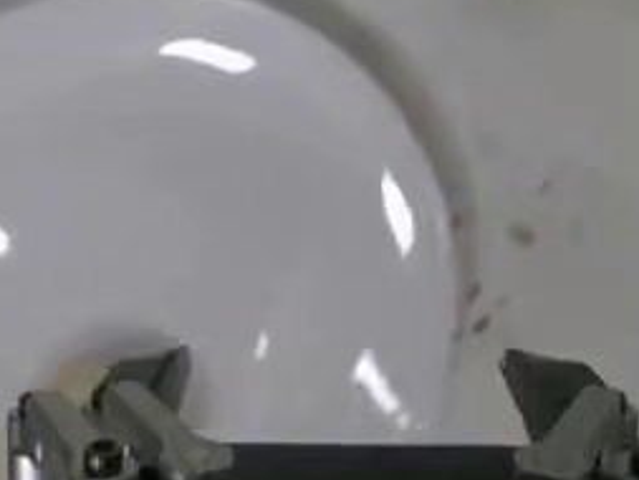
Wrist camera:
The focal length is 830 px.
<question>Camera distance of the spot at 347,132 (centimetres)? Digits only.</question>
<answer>42.8</answer>
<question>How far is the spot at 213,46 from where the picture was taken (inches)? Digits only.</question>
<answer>16.1</answer>
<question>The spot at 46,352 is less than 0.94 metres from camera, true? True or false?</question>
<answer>True.</answer>
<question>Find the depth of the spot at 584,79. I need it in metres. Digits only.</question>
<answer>0.467</answer>
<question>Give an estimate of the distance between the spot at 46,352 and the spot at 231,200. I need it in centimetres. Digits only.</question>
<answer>12.5</answer>
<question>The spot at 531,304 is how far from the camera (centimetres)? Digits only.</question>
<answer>48.3</answer>
